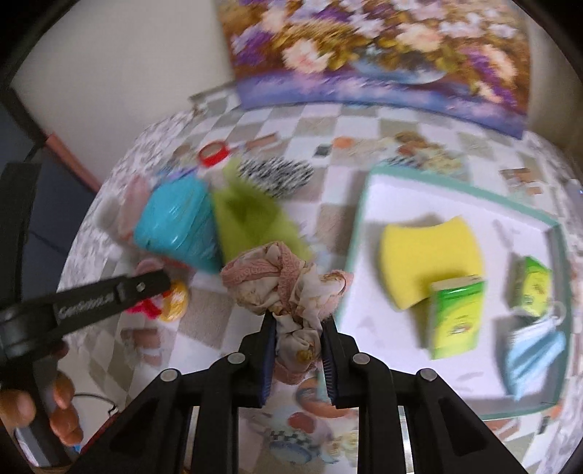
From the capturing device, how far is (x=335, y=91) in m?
0.318

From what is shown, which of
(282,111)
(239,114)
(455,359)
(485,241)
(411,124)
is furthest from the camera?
(239,114)

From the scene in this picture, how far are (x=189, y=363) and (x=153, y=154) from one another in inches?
19.45

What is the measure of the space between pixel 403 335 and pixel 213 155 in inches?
14.29

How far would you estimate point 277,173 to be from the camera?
0.243 meters

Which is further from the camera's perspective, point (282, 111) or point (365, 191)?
point (282, 111)

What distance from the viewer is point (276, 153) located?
0.306 m

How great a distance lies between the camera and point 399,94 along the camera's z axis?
0.927ft

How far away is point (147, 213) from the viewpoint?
0.637ft

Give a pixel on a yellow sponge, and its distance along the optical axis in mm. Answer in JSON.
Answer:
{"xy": [430, 255], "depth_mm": 166}

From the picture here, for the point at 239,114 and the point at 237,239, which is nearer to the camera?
the point at 237,239

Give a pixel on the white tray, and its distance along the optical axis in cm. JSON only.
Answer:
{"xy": [359, 219], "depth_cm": 19.8}

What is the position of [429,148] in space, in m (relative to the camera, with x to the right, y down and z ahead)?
(0.190, -0.153, 0.249)

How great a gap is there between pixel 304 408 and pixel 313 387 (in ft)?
0.075

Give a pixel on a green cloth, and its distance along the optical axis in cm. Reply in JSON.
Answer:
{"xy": [251, 219], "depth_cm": 24.2}

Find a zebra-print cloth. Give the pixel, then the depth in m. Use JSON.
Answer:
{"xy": [277, 175], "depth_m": 0.241}

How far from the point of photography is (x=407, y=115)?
286 mm

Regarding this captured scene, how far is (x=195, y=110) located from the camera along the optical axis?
1.493 feet

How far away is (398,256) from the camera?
6.83 inches

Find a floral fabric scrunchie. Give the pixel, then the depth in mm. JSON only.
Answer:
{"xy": [281, 281], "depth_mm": 119}

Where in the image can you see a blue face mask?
[532, 357]

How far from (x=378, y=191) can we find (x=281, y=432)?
0.896ft

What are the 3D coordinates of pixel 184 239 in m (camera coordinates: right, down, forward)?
(-0.097, -0.015, 0.179)
